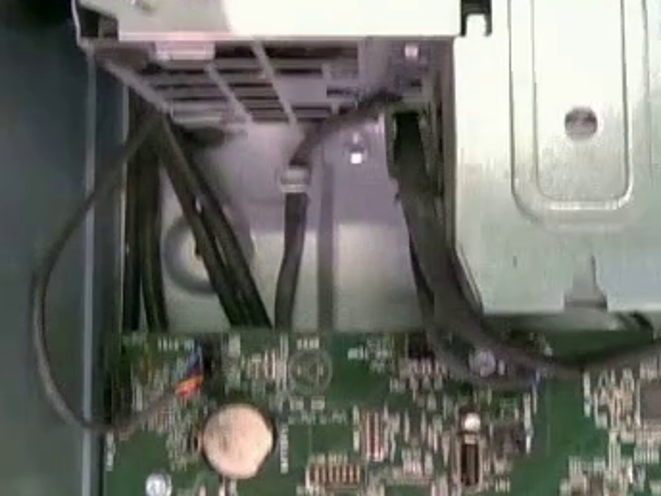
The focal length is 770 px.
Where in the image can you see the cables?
(427, 264)

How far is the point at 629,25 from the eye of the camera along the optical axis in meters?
0.14

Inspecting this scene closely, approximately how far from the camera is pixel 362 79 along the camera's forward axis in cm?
18.0

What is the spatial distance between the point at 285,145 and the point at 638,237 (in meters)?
0.13

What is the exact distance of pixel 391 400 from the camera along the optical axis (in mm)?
223

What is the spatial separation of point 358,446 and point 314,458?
13 mm

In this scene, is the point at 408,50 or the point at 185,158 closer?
the point at 408,50

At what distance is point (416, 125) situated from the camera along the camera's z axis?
165 mm

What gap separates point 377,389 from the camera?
0.734ft

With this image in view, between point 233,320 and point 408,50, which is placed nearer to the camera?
point 408,50

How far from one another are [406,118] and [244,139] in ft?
0.29

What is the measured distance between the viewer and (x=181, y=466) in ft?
0.74

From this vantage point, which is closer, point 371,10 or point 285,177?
point 371,10

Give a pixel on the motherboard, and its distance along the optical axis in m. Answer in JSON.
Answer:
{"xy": [658, 437], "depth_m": 0.219}

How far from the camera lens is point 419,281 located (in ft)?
0.55

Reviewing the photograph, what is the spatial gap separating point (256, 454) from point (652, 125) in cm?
14.0

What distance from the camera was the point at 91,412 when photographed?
0.723 feet

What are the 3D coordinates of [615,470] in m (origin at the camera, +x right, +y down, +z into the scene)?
(0.084, 0.065, 0.219)

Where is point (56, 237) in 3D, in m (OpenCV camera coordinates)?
(-0.068, -0.003, 0.195)
